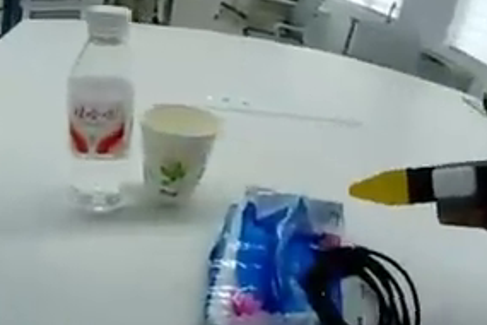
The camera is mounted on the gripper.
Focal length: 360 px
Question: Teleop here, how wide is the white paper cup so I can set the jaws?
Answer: 5.8 centimeters

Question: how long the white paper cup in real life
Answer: 8.9 centimeters

